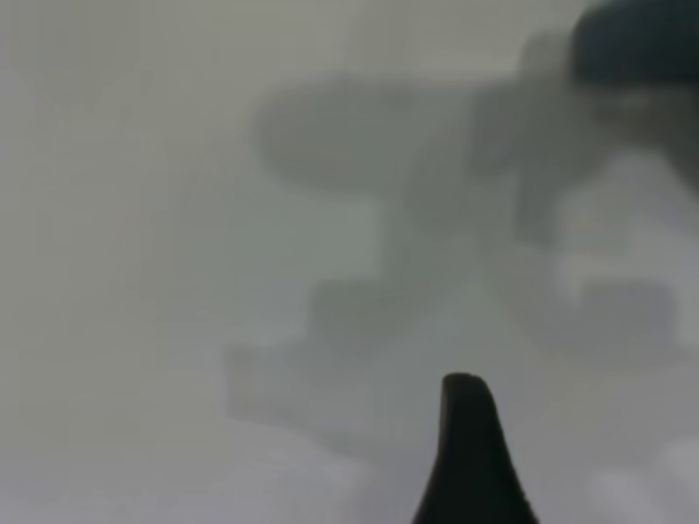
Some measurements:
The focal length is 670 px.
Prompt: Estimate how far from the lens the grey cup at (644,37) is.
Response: 7.2 inches

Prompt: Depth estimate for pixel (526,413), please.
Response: 8.3 inches

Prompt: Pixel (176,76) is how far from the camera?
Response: 7.8 inches

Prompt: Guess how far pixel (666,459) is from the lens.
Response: 8.3 inches

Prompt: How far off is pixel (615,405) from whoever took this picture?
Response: 8.2 inches

